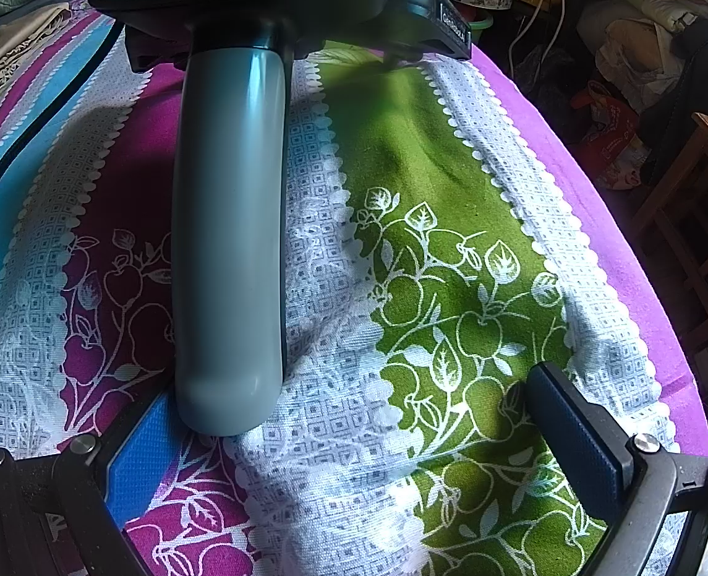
1. Report the depth value at the point at (x=625, y=292). I need it in mm. Format: JSON
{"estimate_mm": 129}
2. Report the depth value at the point at (x=305, y=435). I need it in mm. Format: JSON
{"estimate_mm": 99}
3. Report the depth value at the point at (x=634, y=75). I need it in mm. Format: JSON
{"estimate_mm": 676}
4. Report the depth value at the point at (x=79, y=383). I need it in mm. Format: JSON
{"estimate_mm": 98}
